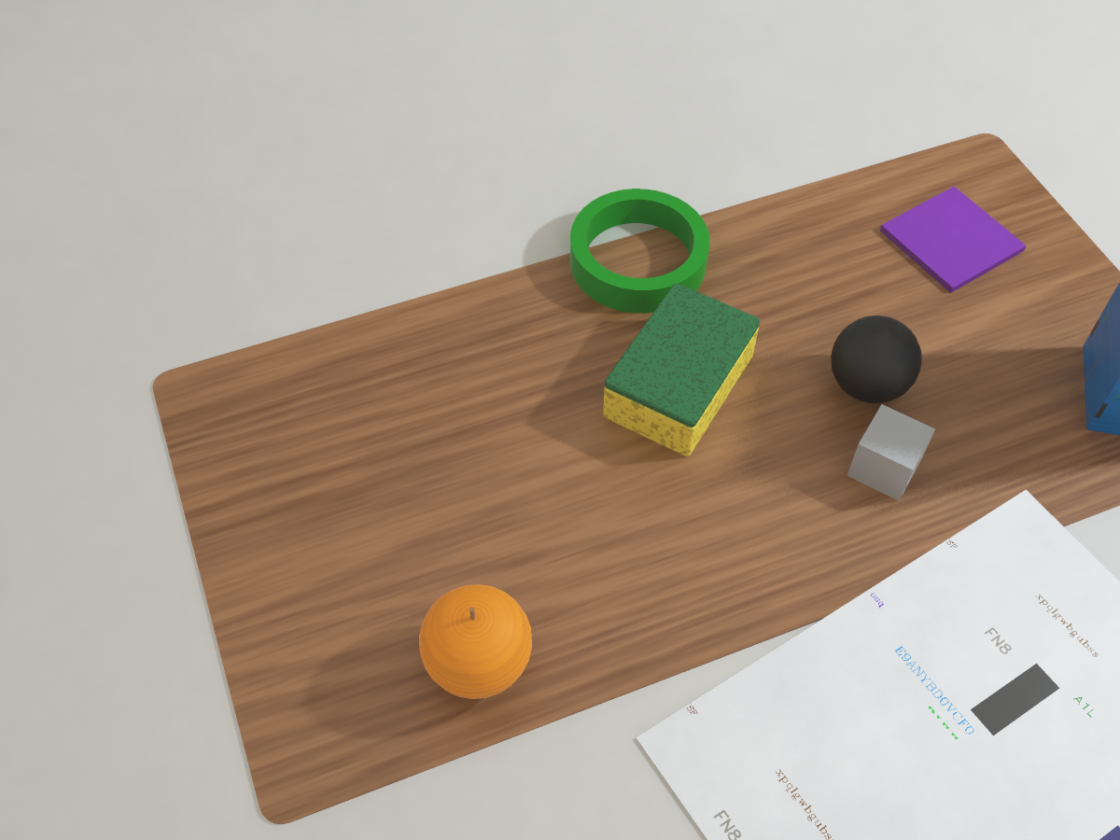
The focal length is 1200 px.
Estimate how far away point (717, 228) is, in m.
0.88
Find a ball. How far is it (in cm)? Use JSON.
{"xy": [875, 359], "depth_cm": 74.8}
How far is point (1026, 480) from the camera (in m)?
0.76
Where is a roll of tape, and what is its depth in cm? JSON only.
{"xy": [637, 212], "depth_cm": 87.5}
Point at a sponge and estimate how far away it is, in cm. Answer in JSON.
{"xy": [680, 369], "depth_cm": 75.7}
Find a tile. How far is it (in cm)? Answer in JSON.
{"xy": [952, 239], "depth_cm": 86.8}
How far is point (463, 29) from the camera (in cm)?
101.6
